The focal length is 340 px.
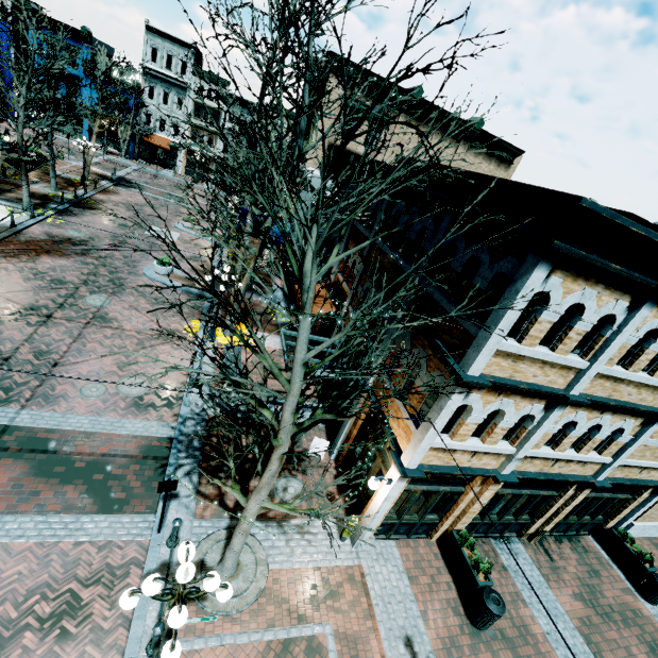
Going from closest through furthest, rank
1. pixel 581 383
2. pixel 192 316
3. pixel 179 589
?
1. pixel 179 589
2. pixel 581 383
3. pixel 192 316

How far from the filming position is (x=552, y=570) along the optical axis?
1112cm

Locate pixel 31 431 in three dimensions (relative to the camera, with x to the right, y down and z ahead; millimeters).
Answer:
(-8160, 2808, 9350)

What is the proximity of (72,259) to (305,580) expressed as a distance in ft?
61.2

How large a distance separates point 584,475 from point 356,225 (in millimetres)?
12584

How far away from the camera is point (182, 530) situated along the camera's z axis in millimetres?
8346

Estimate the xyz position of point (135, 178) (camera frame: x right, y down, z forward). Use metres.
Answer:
(-20.46, -15.96, 36.34)

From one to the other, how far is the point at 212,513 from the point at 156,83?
5038 cm

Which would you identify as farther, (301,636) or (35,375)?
(35,375)

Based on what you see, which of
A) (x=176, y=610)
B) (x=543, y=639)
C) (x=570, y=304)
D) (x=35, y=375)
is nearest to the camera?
(x=176, y=610)

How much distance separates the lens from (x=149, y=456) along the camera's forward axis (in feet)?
32.4

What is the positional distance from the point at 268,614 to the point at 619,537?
12.9 meters

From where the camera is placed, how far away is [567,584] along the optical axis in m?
10.8

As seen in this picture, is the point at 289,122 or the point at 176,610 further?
the point at 289,122

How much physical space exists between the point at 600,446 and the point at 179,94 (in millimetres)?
52658

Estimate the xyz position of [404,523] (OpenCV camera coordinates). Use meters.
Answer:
(2.25, 5.77, 10.00)

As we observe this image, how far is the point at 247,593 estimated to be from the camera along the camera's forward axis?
302 inches

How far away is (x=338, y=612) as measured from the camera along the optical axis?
799 centimetres

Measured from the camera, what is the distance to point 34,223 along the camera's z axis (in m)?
19.6

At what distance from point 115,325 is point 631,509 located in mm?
21491

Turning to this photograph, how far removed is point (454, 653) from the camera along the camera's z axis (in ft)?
26.5

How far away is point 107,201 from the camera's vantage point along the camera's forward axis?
89.3 feet
